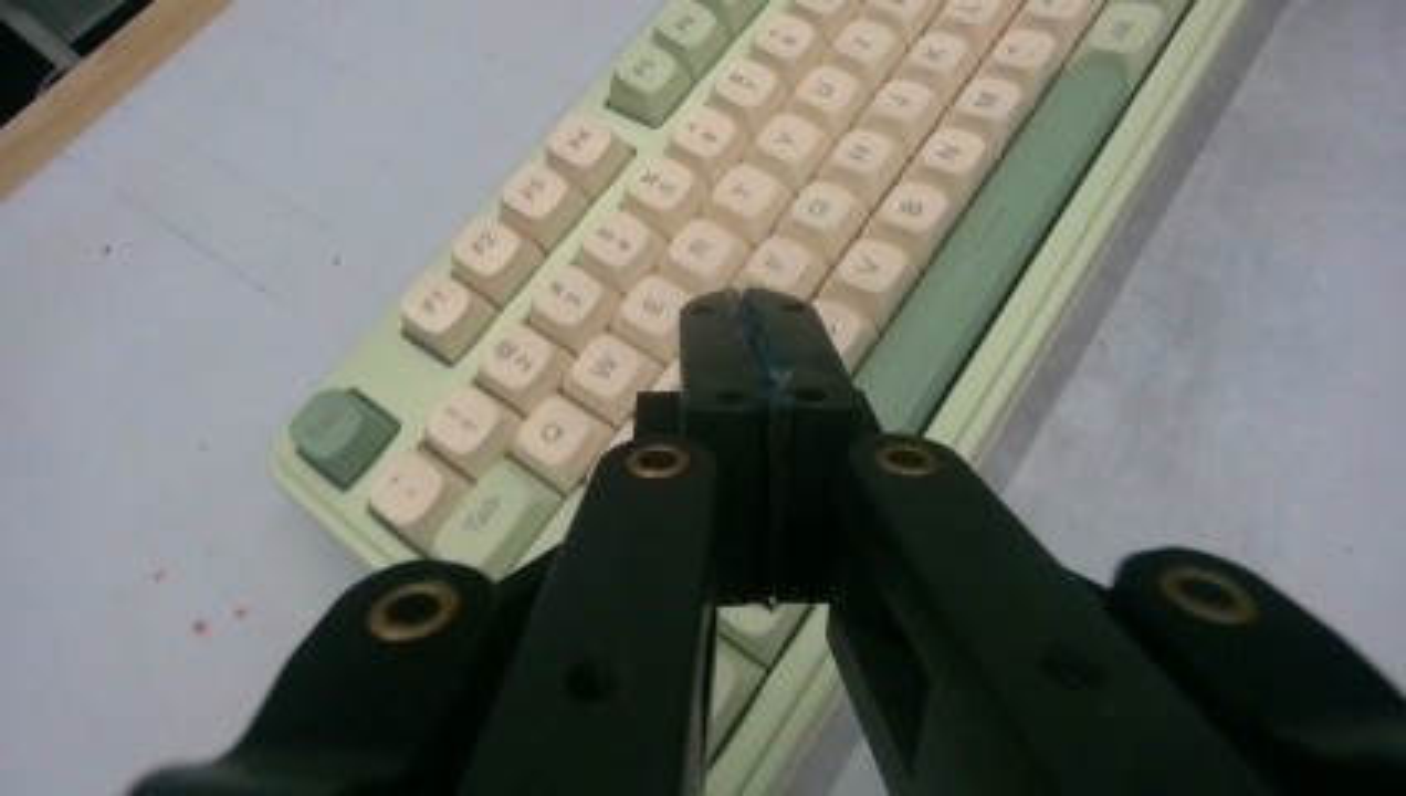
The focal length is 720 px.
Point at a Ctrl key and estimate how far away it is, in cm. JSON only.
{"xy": [343, 429], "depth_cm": 16.4}
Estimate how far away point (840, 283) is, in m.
0.164
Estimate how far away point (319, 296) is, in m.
0.237
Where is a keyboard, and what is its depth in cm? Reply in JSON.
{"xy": [877, 157], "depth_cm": 17.6}
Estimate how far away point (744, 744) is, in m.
0.134
